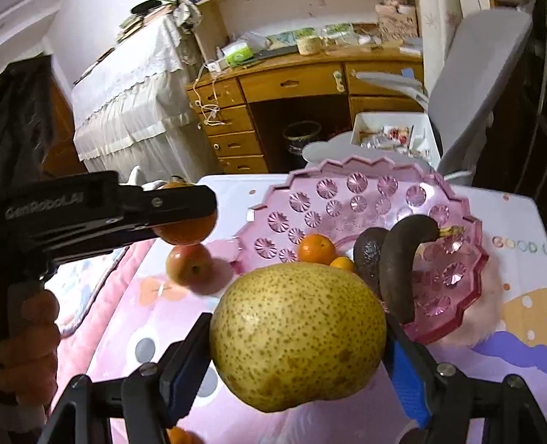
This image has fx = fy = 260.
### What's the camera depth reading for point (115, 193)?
roughly 0.08 meters

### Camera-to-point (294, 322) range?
roughly 0.08 meters

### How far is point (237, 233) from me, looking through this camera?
roughly 0.31 meters

